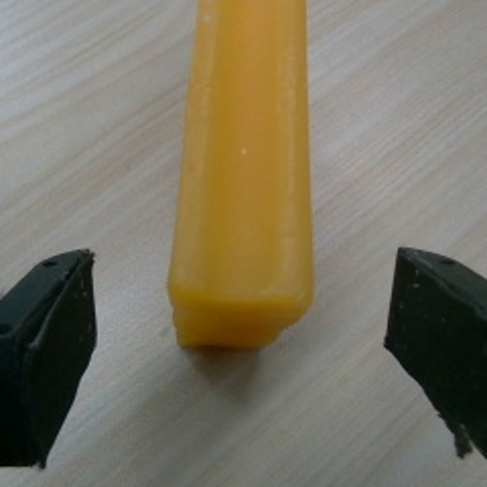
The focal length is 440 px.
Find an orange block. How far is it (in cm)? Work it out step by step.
Location: (244, 183)
Edges: (181, 174), (309, 174)
Span in the image = 309 - 181 = 128 px
Actual span: about 3.2 cm
Distance = focal length * actual span / span in the image = 440 * 3.2 / 128 = 11.0 cm
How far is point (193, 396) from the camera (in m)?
0.139
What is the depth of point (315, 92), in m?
0.184
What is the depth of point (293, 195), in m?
0.106
